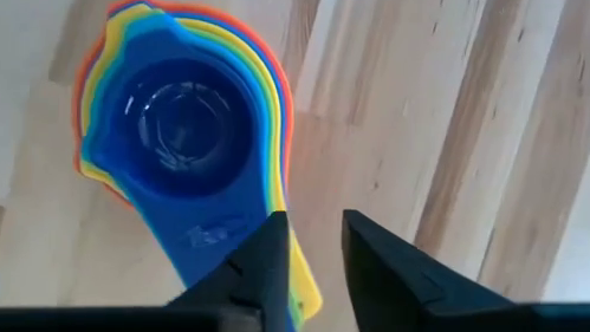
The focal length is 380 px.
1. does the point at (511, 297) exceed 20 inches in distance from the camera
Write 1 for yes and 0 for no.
0
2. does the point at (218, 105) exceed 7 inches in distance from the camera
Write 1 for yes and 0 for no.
0
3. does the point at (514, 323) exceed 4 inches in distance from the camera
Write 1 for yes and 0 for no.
0
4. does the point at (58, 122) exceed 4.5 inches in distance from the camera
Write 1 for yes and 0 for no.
1
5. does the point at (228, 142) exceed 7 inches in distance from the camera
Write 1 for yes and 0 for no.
0
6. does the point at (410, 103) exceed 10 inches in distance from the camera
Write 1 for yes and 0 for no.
0
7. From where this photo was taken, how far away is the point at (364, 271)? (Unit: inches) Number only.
3.3
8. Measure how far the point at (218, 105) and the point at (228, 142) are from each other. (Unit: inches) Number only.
0.5
